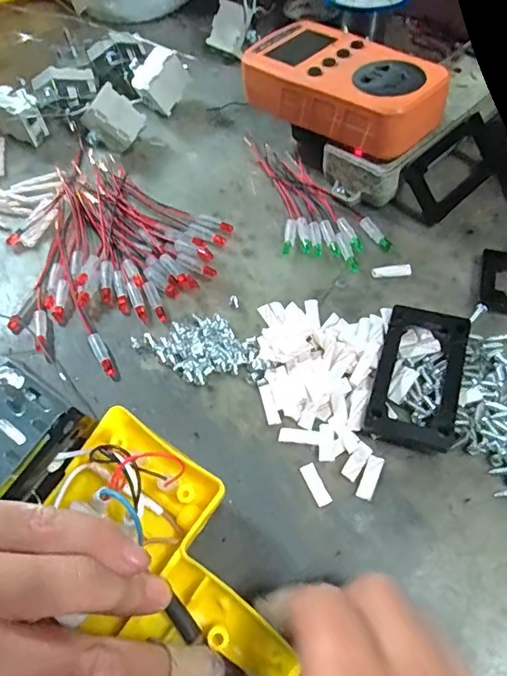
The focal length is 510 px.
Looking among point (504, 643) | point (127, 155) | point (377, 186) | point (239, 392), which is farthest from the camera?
point (127, 155)

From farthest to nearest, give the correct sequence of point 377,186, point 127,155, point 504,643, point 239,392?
point 127,155, point 377,186, point 239,392, point 504,643

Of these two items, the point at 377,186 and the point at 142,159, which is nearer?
the point at 377,186

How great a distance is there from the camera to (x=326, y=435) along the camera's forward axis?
24.8cm

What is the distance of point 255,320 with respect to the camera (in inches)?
11.57

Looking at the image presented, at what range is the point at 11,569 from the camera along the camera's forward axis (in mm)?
152

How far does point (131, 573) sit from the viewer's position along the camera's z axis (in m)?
0.175

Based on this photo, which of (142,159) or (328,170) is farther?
(142,159)

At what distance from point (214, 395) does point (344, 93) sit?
18.9cm

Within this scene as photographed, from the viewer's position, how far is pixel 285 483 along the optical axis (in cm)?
23.8

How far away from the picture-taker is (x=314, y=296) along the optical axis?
0.294 m

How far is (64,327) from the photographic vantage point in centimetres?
29.4

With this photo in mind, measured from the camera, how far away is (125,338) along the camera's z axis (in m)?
0.287

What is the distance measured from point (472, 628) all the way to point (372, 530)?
5.2 centimetres

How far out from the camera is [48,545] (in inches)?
6.29

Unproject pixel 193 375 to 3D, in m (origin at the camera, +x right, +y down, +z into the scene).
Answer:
(-0.032, 0.020, 0.271)

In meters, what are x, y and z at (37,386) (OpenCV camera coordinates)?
(-0.092, 0.021, 0.216)

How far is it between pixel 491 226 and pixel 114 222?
0.239m

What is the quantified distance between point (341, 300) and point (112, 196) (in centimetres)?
17.0

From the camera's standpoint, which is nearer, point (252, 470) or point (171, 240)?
point (252, 470)

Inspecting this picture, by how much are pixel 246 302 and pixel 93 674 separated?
0.196m

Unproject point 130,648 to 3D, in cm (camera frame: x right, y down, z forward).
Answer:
(-3.9, 9.8, 16.1)

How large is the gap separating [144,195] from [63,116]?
10.9 centimetres
